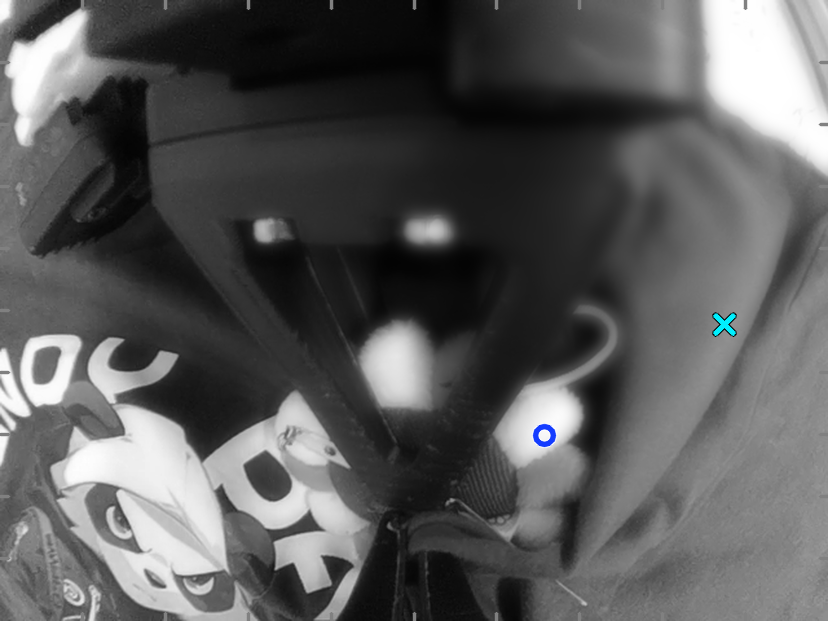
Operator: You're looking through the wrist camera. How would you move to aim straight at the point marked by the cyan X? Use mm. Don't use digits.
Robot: Right seventy-six millimetres, up forty-five millimetres
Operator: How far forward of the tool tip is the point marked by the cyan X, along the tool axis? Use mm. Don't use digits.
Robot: Sixteen millimetres
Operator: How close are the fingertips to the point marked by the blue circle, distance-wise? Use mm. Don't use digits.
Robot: Thirty-nine millimetres
